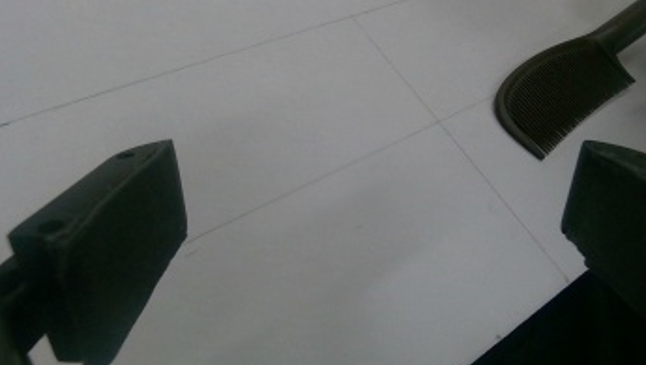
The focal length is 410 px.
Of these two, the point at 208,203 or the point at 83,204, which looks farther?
the point at 208,203

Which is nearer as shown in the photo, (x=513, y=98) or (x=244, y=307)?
(x=244, y=307)

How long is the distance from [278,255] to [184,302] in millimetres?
42

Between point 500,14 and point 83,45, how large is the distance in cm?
26.4

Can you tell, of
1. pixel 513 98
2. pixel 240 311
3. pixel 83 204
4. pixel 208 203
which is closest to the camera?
pixel 83 204

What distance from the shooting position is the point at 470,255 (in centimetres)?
19.2

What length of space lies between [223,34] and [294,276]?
0.15 m

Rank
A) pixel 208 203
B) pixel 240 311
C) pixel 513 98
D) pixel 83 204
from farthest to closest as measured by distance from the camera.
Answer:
1. pixel 513 98
2. pixel 208 203
3. pixel 240 311
4. pixel 83 204

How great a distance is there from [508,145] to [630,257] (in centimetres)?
16.8

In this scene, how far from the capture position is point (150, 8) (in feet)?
0.80

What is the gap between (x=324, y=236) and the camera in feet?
0.61

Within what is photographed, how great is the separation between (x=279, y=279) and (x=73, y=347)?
0.12 metres

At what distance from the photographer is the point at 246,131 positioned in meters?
0.21

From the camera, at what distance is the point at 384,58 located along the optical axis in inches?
9.76

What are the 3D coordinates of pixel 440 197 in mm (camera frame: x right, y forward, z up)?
(61, 205, -8)

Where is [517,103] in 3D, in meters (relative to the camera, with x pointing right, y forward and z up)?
(0.116, 0.236, 0.047)

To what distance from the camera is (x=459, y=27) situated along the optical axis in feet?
0.89

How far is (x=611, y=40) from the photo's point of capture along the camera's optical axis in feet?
0.88

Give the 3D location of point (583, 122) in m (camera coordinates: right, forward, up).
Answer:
(0.162, 0.243, 0.037)

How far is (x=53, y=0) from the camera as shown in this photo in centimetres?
23.6

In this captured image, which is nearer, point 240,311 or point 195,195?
point 240,311

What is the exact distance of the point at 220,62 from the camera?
0.756 ft

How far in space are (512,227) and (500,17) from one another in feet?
0.54
